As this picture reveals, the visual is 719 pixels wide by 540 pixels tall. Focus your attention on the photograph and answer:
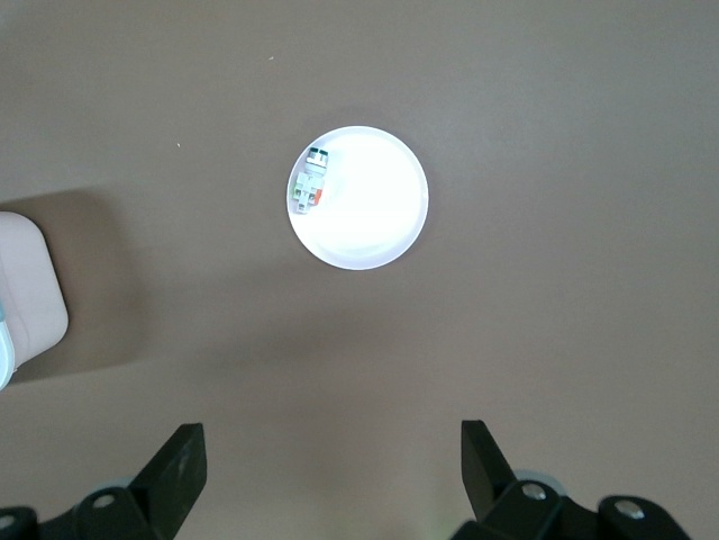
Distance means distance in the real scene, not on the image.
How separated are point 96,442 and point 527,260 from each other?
0.694m

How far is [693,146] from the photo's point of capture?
55.3 cm

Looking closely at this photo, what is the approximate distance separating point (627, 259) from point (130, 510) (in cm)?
63.7

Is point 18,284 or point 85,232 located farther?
point 85,232

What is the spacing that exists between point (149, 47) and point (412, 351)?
1.758 feet

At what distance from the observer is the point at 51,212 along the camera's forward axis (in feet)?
1.975

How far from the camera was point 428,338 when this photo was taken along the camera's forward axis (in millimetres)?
611

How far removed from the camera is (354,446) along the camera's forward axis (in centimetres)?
64.3

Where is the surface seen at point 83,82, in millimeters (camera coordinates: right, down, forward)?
(-369, -251, 571)

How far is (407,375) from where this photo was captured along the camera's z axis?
2.040 feet

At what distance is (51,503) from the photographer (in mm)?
681

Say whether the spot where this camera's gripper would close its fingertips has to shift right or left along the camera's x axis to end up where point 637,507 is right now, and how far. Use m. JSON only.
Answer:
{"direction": "right", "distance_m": 0.071}

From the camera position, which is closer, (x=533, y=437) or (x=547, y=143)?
(x=547, y=143)

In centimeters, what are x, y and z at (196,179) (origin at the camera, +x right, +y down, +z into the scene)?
(-22.5, -12.5, 58.7)

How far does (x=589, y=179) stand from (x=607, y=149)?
4.3 cm

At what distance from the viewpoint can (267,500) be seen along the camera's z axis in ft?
2.180

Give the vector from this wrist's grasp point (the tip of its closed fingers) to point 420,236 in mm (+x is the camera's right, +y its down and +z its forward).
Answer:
(90, -107, 424)

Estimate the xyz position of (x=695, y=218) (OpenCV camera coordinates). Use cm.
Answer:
(44.1, -7.0, 56.9)

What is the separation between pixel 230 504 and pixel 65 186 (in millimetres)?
526

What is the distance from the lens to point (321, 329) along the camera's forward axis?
24.21 inches

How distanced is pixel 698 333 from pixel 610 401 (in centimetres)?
14.9

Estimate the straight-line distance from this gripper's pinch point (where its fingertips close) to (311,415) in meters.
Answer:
0.501

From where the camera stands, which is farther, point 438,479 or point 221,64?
point 438,479

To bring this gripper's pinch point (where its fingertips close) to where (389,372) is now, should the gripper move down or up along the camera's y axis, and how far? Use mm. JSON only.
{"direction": "down", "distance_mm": 85}

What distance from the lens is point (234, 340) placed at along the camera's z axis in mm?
623
